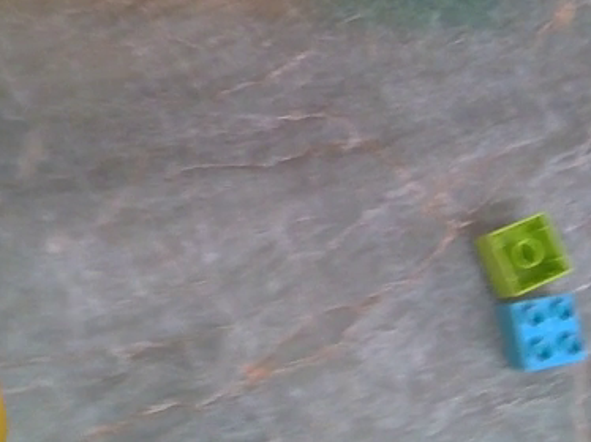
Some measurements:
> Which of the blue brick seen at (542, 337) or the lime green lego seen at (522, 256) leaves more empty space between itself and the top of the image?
the blue brick
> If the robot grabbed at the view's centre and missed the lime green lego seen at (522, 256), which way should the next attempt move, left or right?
right
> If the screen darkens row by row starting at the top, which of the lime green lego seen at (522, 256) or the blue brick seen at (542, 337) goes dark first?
the lime green lego
